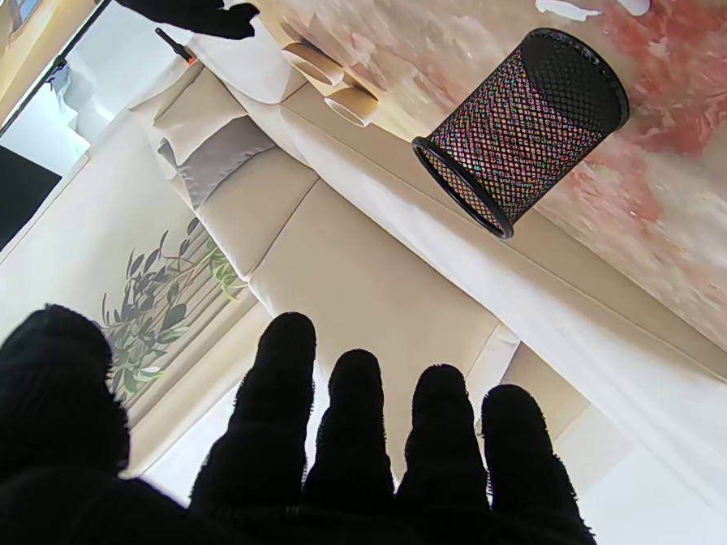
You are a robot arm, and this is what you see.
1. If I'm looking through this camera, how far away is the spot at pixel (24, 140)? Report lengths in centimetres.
Around 326.4 centimetres.
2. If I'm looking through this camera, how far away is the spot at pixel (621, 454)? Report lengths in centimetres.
Around 45.4 centimetres.
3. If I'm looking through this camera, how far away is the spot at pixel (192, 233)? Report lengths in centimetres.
Around 82.4 centimetres.
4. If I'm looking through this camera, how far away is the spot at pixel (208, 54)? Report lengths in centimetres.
Around 96.2 centimetres.
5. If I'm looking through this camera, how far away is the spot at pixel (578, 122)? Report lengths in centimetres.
Around 28.2 centimetres.
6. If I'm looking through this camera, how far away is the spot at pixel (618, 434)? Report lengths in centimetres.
Around 46.2 centimetres.
